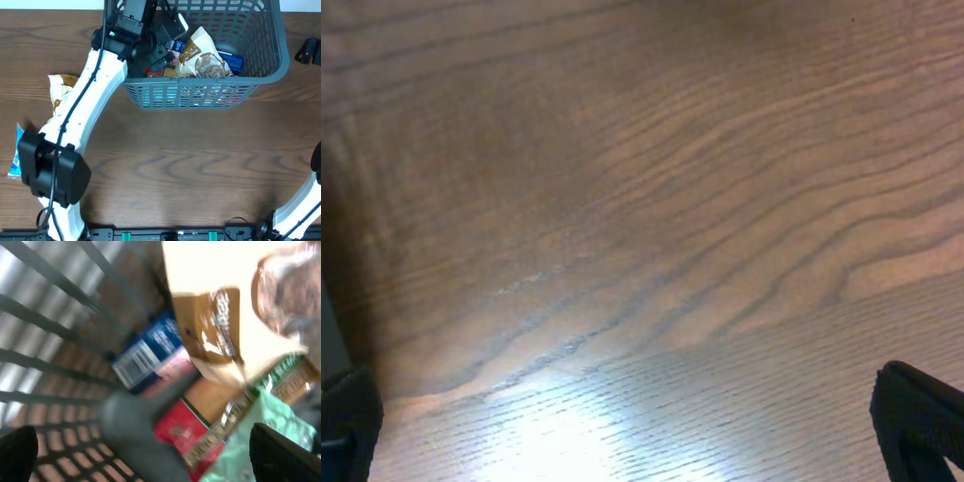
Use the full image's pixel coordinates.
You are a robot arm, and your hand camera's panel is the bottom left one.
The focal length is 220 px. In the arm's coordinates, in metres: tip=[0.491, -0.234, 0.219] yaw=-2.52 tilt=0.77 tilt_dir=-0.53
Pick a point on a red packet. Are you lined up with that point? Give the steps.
Red packet: at (186, 425)
Going straight down, the gripper lands at: (185, 424)
Gap right in the image ≈ 0.002 m
Gap up in the image ≈ -0.001 m
Image right, in the arm's axes = (cos(yaw), sin(yaw)) = (cos(-2.52), sin(-2.52)) = (-0.813, -0.582)
Image up, in the arm's axes = (-sin(yaw), cos(yaw)) = (0.582, -0.813)
Move = gap right × image right + gap up × image up = 0.002 × (-0.813, -0.582) + (-0.001) × (0.582, -0.813) = (-0.002, 0.000) m
Goal = tip + move = (0.491, -0.234) + (-0.002, 0.000) = (0.489, -0.234) m
Distance to move = √((-0.002)² + 0.000²) = 0.002 m
Lined up (within 0.02 m)? 0.002 < 0.02, so yes
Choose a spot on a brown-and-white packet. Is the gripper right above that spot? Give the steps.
Brown-and-white packet: at (220, 321)
Going straight down, the gripper lands at: (185, 424)
Gap right in the image ≈ 0.042 m
Gap up in the image ≈ 0.088 m
Image right, in the arm's axes = (cos(yaw), sin(yaw)) = (cos(-2.52), sin(-2.52)) = (-0.813, -0.582)
Image up, in the arm's axes = (-sin(yaw), cos(yaw)) = (0.582, -0.813)
Move = gap right × image right + gap up × image up = 0.042 × (-0.813, -0.582) + 0.088 × (0.582, -0.813) = (0.017, -0.096) m
Goal = tip + move = (0.491, -0.234) + (0.017, -0.096) = (0.508, -0.330) m
Distance to move = √(0.017² + (-0.096)²) = 0.097 m
Lined up (within 0.02 m)? 0.097 ≥ 0.02, so no
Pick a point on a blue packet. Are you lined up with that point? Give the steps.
Blue packet: at (148, 351)
Going straight down, the gripper lands at: (185, 424)
Gap right in the image ≈ -0.030 m
Gap up in the image ≈ 0.077 m
Image right, in the arm's axes = (cos(yaw), sin(yaw)) = (cos(-2.52), sin(-2.52)) = (-0.813, -0.582)
Image up, in the arm's axes = (-sin(yaw), cos(yaw)) = (0.582, -0.813)
Move = gap right × image right + gap up × image up = -0.030 × (-0.813, -0.582) + 0.077 × (0.582, -0.813) = (0.069, -0.045) m
Goal = tip + move = (0.491, -0.234) + (0.069, -0.045) = (0.560, -0.279) m
Distance to move = √(0.069² + (-0.045)²) = 0.082 m
Lined up (within 0.02 m)? 0.082 ≥ 0.02, so no
